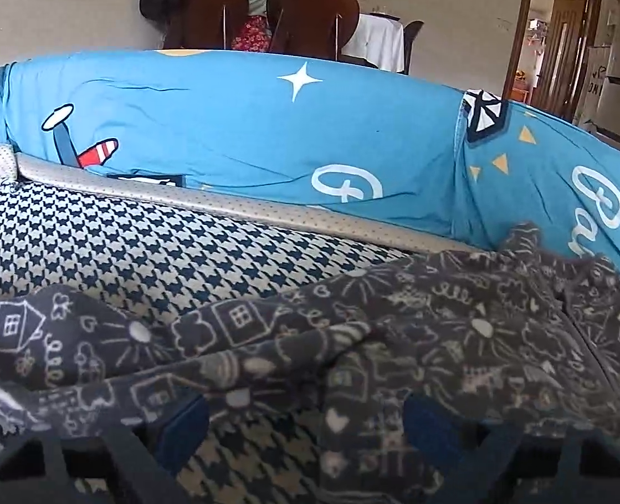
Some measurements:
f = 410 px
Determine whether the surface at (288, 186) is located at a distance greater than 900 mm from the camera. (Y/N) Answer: N
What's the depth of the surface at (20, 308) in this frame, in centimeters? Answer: approximately 22.6 cm
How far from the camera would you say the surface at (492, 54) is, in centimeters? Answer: approximately 352.5 cm
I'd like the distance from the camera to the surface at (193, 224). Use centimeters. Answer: approximately 41.9 cm
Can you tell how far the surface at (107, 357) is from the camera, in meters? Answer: approximately 0.213 m
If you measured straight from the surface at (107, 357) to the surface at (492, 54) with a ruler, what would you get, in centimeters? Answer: approximately 435.9 cm
